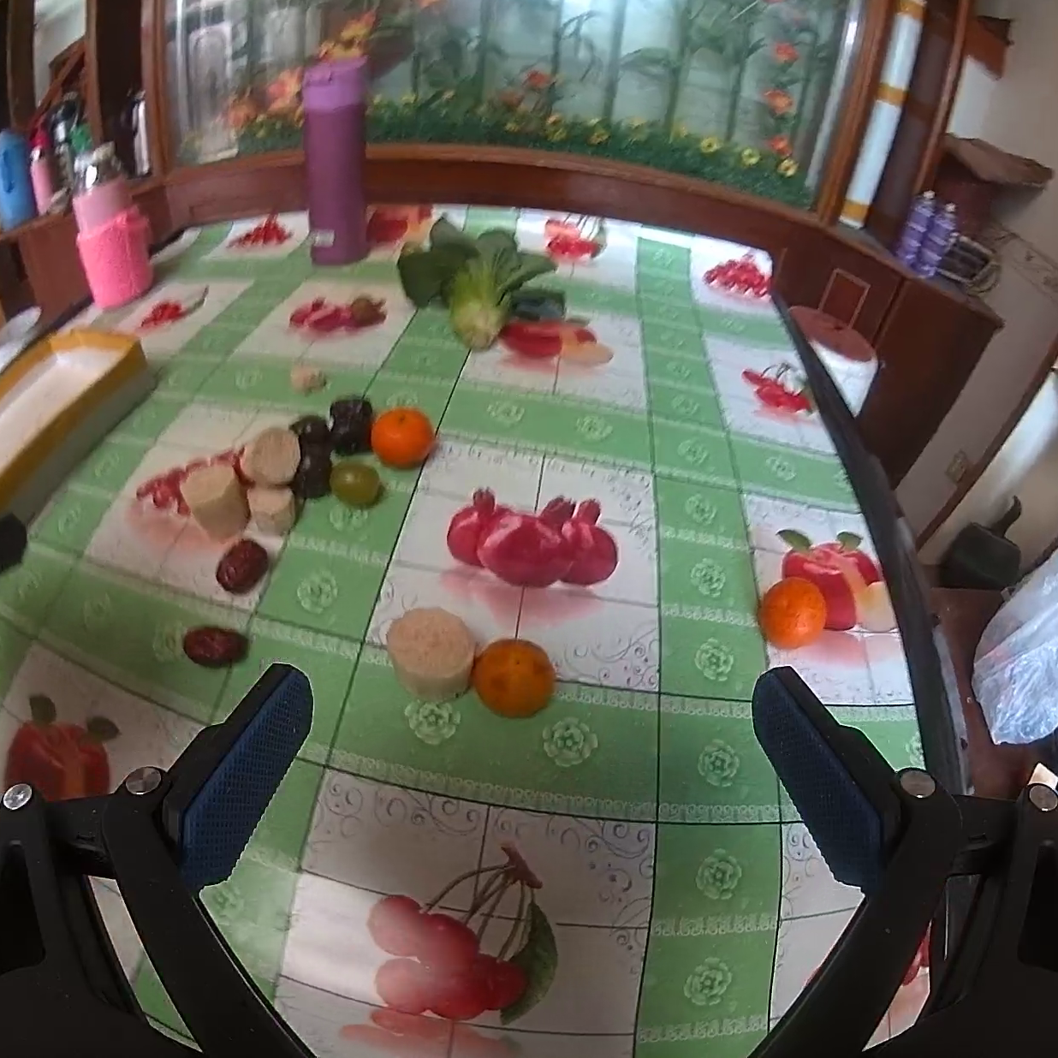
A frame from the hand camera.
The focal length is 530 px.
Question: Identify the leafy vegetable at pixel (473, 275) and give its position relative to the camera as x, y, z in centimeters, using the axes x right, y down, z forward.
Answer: (-4.2, -18.5, 37.4)

